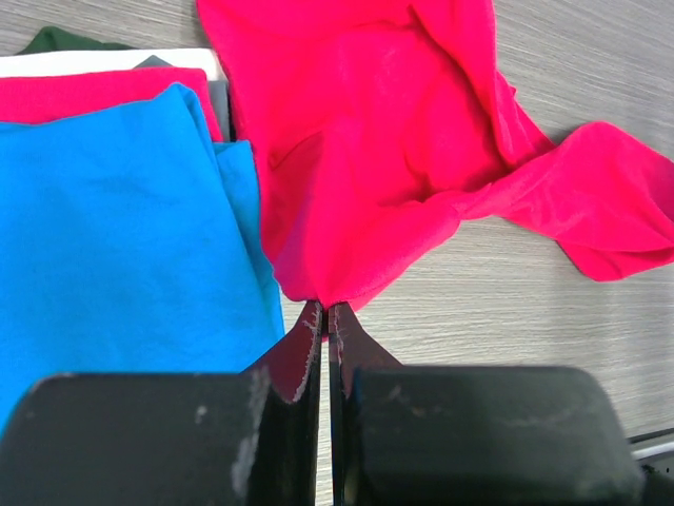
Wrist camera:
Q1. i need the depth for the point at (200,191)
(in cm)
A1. Approximately 20 centimeters.

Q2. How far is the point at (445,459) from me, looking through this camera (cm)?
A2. Approximately 3 centimeters.

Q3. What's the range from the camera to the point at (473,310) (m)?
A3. Approximately 0.37 meters.

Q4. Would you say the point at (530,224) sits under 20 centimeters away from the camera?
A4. No.

